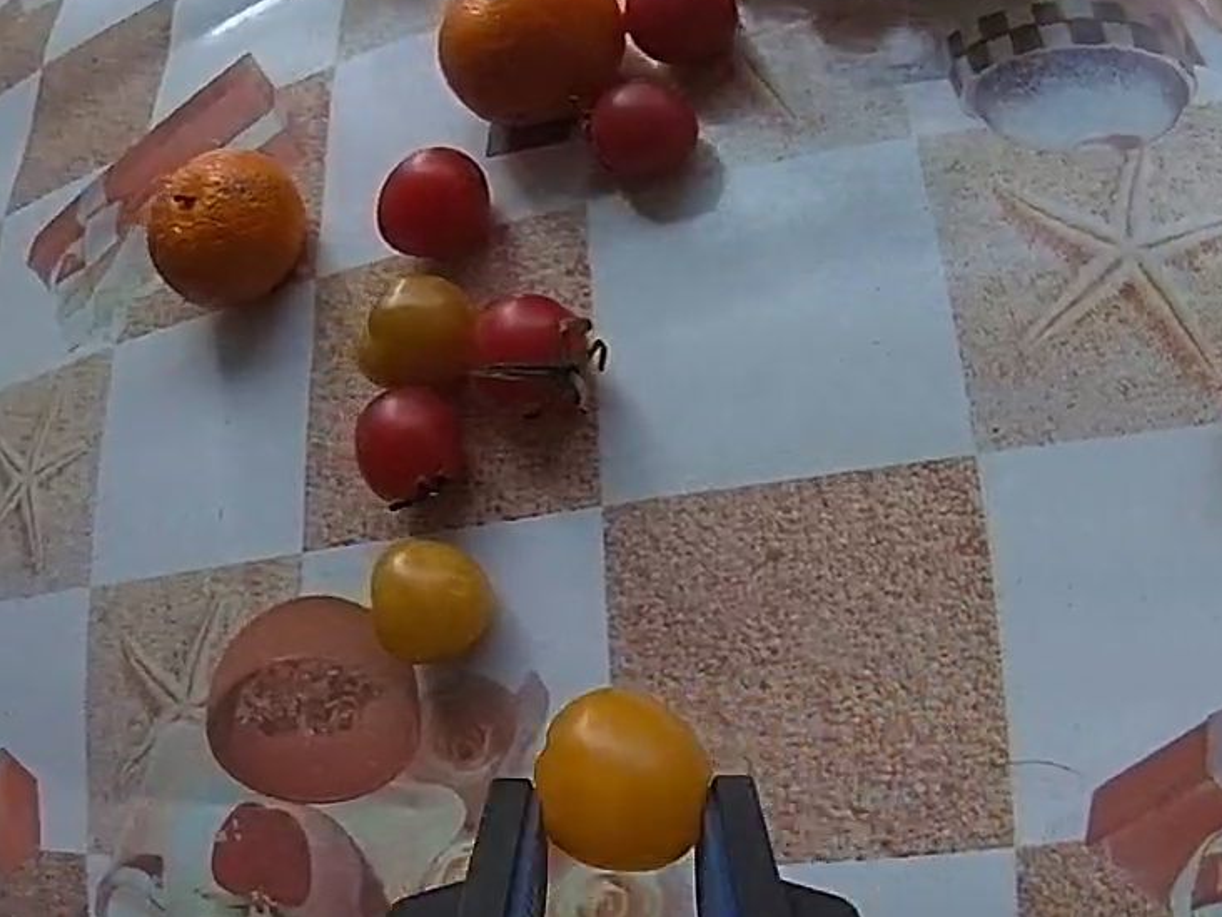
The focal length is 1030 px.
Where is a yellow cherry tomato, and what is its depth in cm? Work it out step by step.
Pixel: (625, 774)
Edge pixels: (599, 867), (641, 693)
Apparent size = sqrt((641 - 599)^2 + (867 - 693)^2) = 179 px
Actual size: about 2.1 cm
Distance = focal length * actual size / apparent size = 1030 * 2.1 / 179 = 12.1 cm
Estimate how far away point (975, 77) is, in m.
0.176
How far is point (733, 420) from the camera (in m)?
0.179
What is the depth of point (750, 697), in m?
0.169
